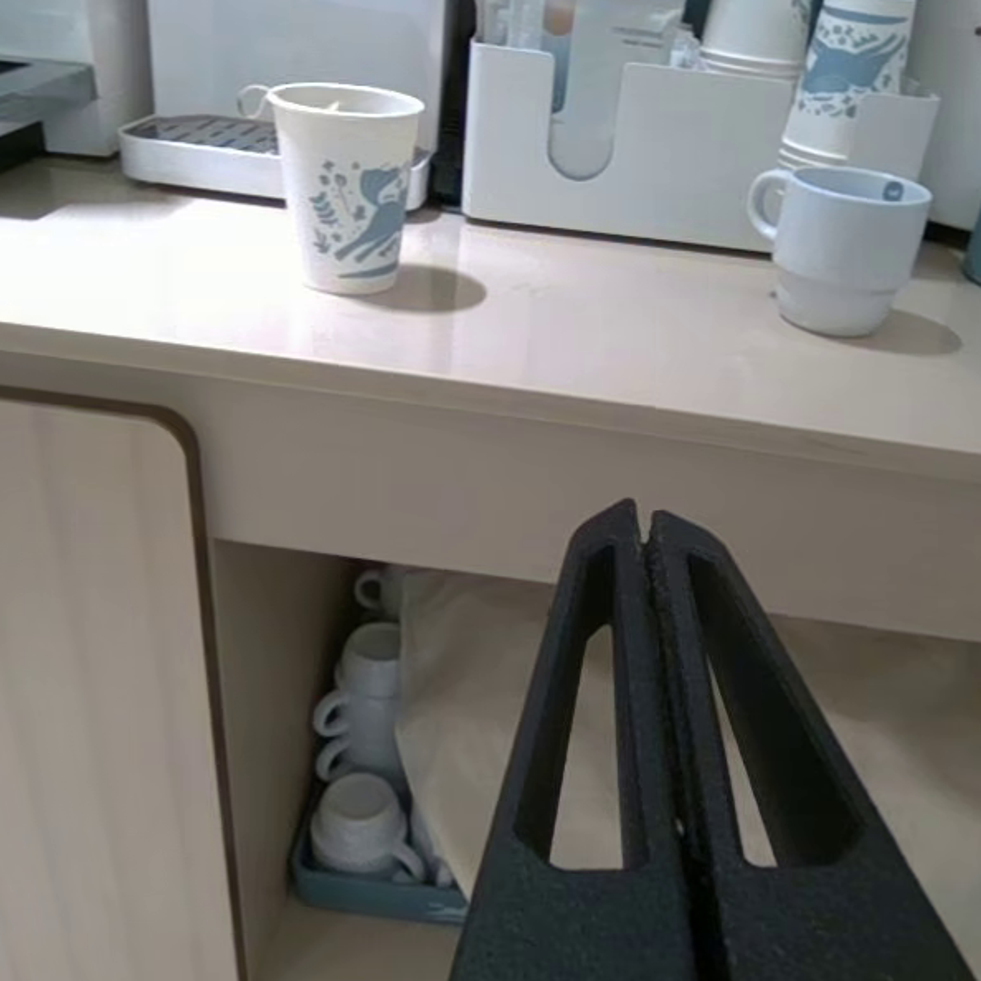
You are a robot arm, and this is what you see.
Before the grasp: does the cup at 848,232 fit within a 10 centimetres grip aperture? Yep.
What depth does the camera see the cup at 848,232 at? Roughly 541 millimetres.
